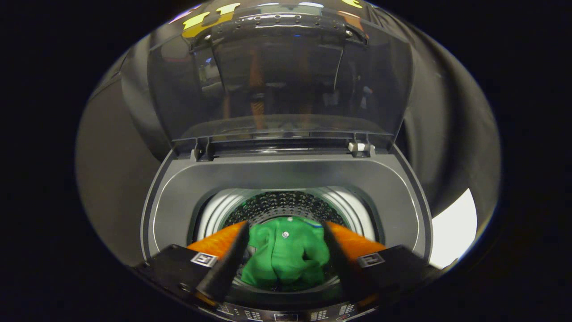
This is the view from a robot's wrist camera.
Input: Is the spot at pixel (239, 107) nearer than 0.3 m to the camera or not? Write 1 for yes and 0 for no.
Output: 1
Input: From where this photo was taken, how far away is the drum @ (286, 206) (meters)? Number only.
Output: 0.215
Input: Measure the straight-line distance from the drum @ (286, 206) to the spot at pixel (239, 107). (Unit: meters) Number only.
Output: 0.171
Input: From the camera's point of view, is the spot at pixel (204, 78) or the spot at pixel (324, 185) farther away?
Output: spot at pixel (324, 185)
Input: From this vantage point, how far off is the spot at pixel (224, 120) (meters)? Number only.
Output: 0.158
